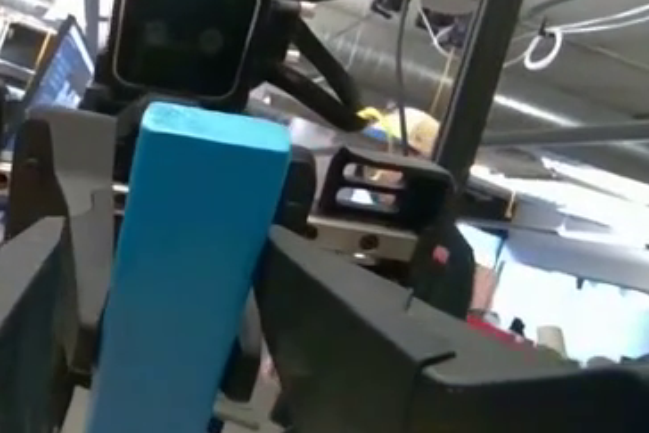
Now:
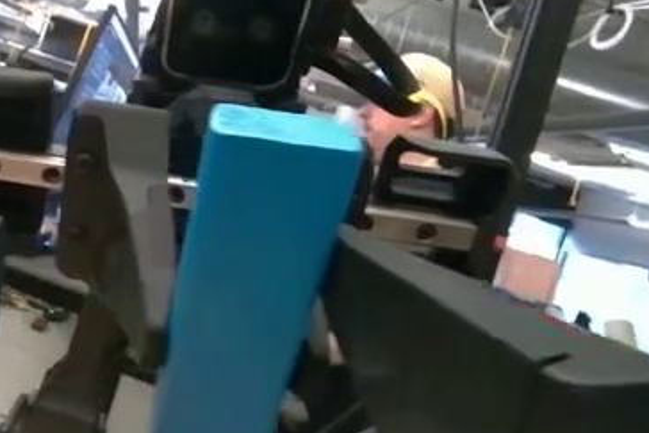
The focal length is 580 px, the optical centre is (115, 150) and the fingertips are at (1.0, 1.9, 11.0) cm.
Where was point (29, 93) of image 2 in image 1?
out of view
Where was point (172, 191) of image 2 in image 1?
[116, 198]
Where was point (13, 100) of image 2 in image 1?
out of view
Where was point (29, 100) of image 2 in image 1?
out of view
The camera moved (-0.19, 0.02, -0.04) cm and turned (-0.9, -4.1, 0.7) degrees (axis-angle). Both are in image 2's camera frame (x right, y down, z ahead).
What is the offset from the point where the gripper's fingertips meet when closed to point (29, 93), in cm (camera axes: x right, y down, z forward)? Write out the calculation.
In image 1: out of view, so can't triangulate
Depth ≈ 18.4 cm
Right of the camera = (x − centre x) × depth ÷ focal length = (29 − 115) × 18.4 ÷ 580 = -2.7 cm
Down from the camera = (y − centre y) × depth ÷ focal length = (93 − 150) × 18.4 ÷ 580 = -1.8 cm
From the fingertips = (right, down, depth) − fingertips = (-2.7, -1.8, 18.4) − (1.0, 1.9, 11.0) = (-3.7, -3.7, 7.4) cm
Would closing now pinch that exact spot? no
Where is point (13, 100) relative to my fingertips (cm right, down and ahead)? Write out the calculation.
In image 1: out of view, so can't triangulate
Depth ≈ 18.4 cm
Right of the camera = (x − centre x) × depth ÷ focal length = (13 − 115) × 18.4 ÷ 580 = -3.2 cm
Down from the camera = (y − centre y) × depth ÷ focal length = (100 − 150) × 18.4 ÷ 580 = -1.6 cm
From the fingertips = (right, down, depth) − fingertips = (-3.2, -1.6, 18.4) − (1.0, 1.9, 11.0) = (-4.2, -3.5, 7.4) cm
Would closing now pinch that exact spot? no
